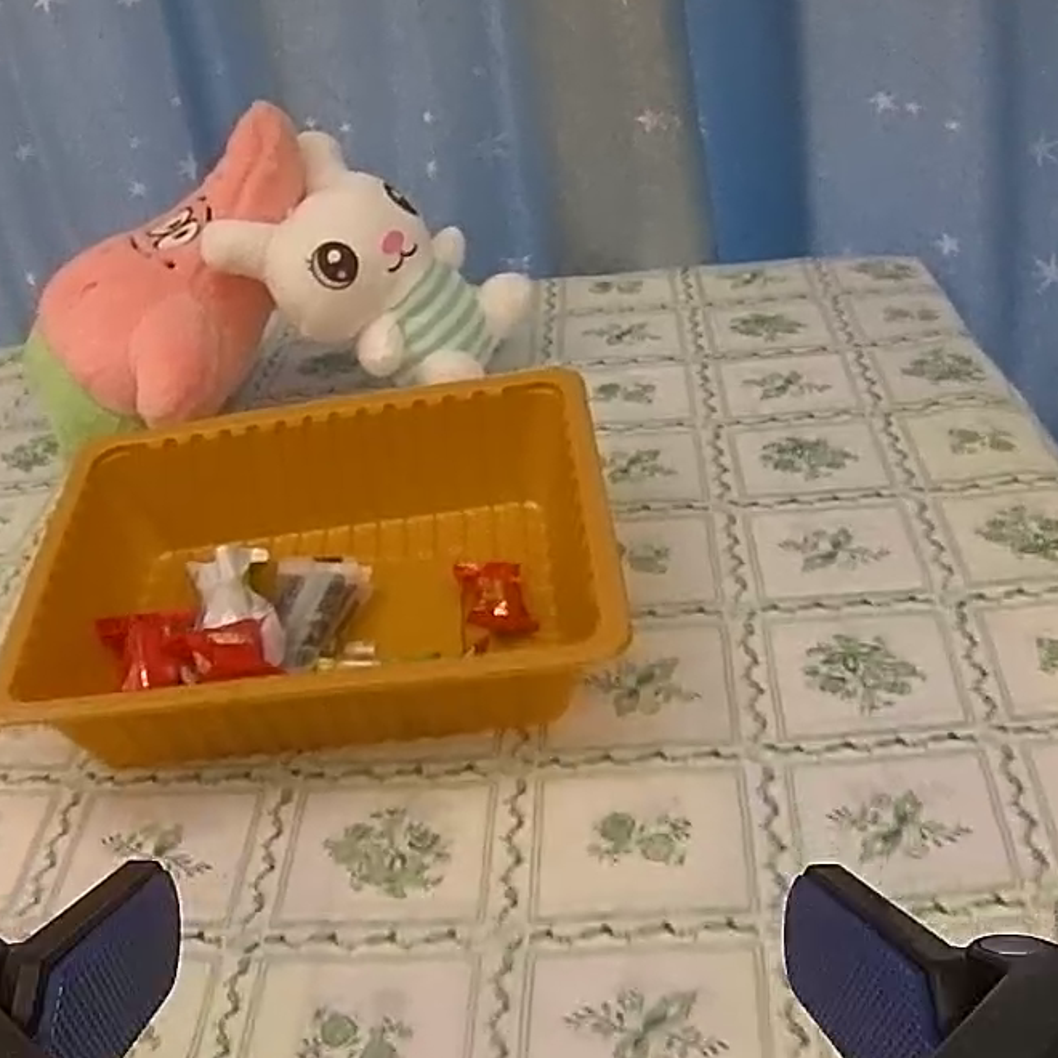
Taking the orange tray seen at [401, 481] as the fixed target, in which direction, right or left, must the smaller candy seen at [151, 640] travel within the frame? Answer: Right
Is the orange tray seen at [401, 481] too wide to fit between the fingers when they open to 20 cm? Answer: Yes
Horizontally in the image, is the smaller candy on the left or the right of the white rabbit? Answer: Left
